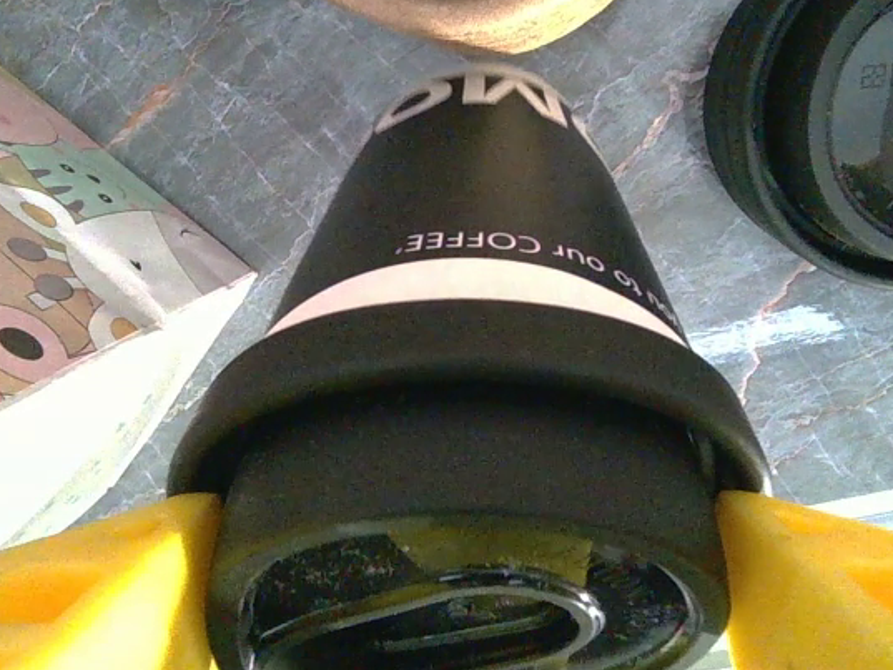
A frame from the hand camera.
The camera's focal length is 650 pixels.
To bring the spare black lid at pixel (860,102) to the middle of the view, should the image content be dragged left or right?
left
Which has less clearance from the photo's bottom edge, the spare black lid at pixel (860,102) or the takeout coffee at pixel (486,218)?
the takeout coffee
After a quarter turn clockwise of the image, which of the takeout coffee at pixel (486,218) or the spare black lid at pixel (860,102) lies closer to the right edge?
the spare black lid
Suppose the spare black lid at pixel (860,102) is pushed on its left side, camera view. Does it slide toward the takeout coffee at pixel (486,218)?
no
